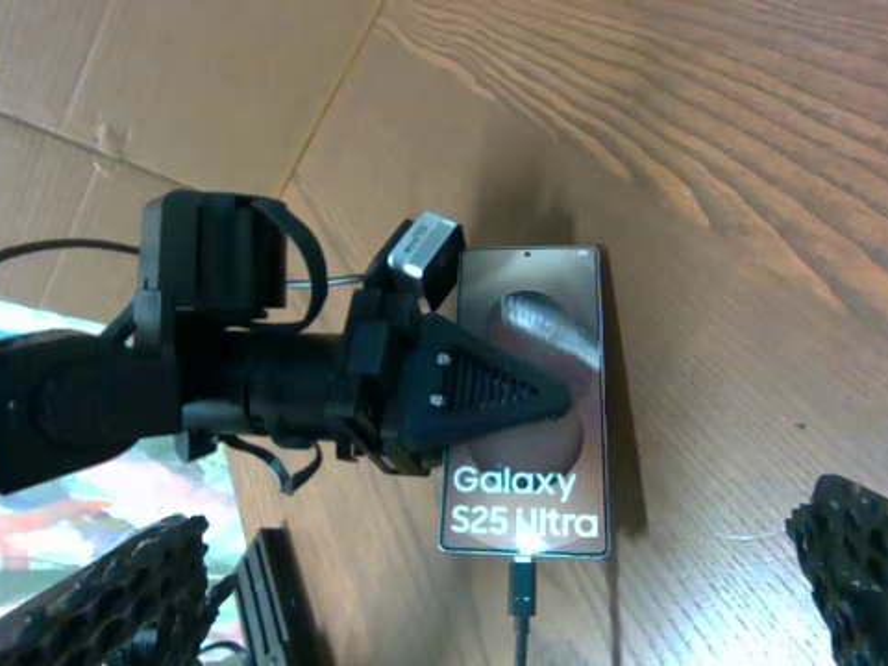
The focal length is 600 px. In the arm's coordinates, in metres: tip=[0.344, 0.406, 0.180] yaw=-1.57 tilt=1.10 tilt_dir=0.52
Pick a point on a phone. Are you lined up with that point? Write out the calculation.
Phone: pixel (526, 491)
Where the gripper would land if lowered vertically: (842, 591)
Gap right in the image: about -0.114 m
Gap up in the image: about 0.046 m
Image right, in the arm's axes = (cos(yaw), sin(yaw)) = (cos(-1.57), sin(-1.57)) = (0.001, -1.000)
Image up, in the arm's axes = (-sin(yaw), cos(yaw)) = (1.000, 0.001)
Move = gap right * image right + gap up * image up = -0.114 * (0.001, -1.000) + 0.046 * (1.000, 0.001) = (0.046, 0.114) m
Goal = tip + move = (0.344, 0.406) + (0.046, 0.114) = (0.390, 0.520) m
Distance to move = sqrt(0.046^2 + 0.114^2) = 0.123 m
Lined up (within 0.02 m)? 0.123 >= 0.02, so no
